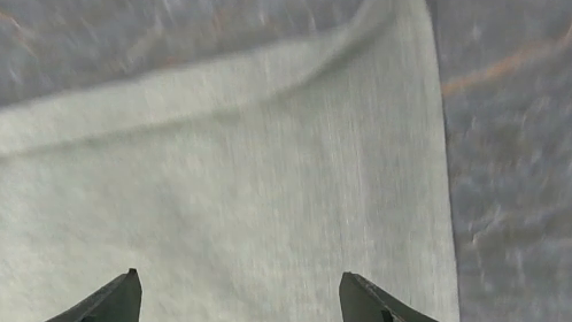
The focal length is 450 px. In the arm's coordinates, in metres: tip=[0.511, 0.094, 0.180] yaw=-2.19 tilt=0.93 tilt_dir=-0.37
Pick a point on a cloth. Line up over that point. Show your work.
Cloth: at (249, 176)
Going straight down, the gripper lands at: (317, 258)
Offset right in the image ≈ -0.046 m
Offset up in the image ≈ 0.057 m
Image right, in the arm's axes = (cos(yaw), sin(yaw)) = (cos(-2.19), sin(-2.19)) = (-0.580, -0.814)
Image up, in the arm's axes = (-sin(yaw), cos(yaw)) = (0.814, -0.580)
Move = offset right × image right + offset up × image up = -0.046 × (-0.580, -0.814) + 0.057 × (0.814, -0.580) = (0.073, 0.004) m
New position = tip + move = (0.511, 0.094) + (0.073, 0.004) = (0.584, 0.098) m
Distance to move = √(0.073² + 0.004²) = 0.073 m
Already lined up (within 0.02 m)? 0.073 ≥ 0.02, so no
